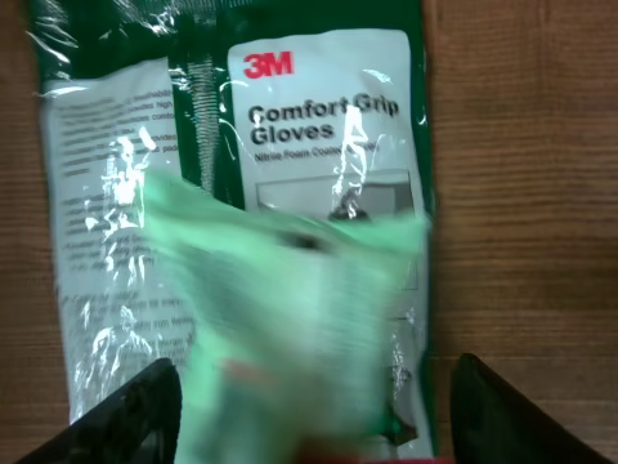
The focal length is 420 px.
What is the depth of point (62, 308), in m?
0.154
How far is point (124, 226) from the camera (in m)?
0.150
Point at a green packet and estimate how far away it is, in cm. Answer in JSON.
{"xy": [247, 96], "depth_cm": 14.7}
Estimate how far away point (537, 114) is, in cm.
14.5
